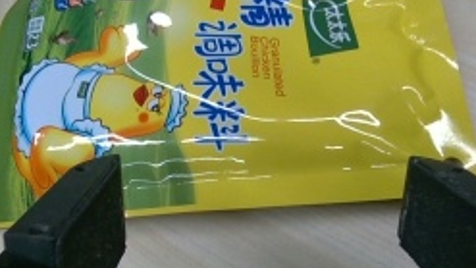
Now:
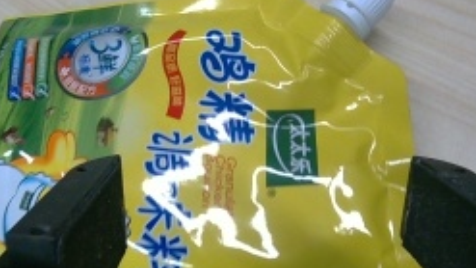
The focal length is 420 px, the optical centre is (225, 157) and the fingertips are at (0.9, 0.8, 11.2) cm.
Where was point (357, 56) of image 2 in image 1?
out of view
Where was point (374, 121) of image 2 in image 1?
out of view
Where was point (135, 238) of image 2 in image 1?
[194, 106]
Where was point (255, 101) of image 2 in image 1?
out of view
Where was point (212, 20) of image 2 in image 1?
out of view
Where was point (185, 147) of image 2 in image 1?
[231, 32]
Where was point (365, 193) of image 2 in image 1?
[401, 53]
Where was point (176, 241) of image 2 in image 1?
[233, 105]
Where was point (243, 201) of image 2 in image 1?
[290, 70]
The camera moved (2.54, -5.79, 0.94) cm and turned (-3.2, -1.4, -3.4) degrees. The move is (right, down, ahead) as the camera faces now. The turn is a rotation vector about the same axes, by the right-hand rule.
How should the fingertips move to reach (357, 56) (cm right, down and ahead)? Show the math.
In image 1: out of view, so can't triangulate
Estimated depth ≈ 16.2 cm
Right of the camera = (x - centre x) * depth / focal length = (357 - 225) * 16.2 / 420 = 5.1 cm
Down from the camera = (y - centre y) * depth / focal length = (56 - 157) * 16.2 / 420 = -3.9 cm
Offset = (right, down, depth) - fingertips = (5.1, -3.9, 16.2) - (0.9, 0.8, 11.2) = (4.2, -4.7, 5.0) cm
Between the fingers? no
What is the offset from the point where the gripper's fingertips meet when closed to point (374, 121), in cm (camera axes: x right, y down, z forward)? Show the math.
In image 1: out of view, so can't triangulate
Estimated depth ≈ 15.6 cm
Right of the camera = (x - centre x) * depth / focal length = (374 - 225) * 15.6 / 420 = 5.5 cm
Down from the camera = (y - centre y) * depth / focal length = (121 - 157) * 15.6 / 420 = -1.3 cm
Offset = (right, down, depth) - fingertips = (5.5, -1.3, 15.6) - (0.9, 0.8, 11.2) = (4.6, -2.1, 4.4) cm
Between the fingers? no
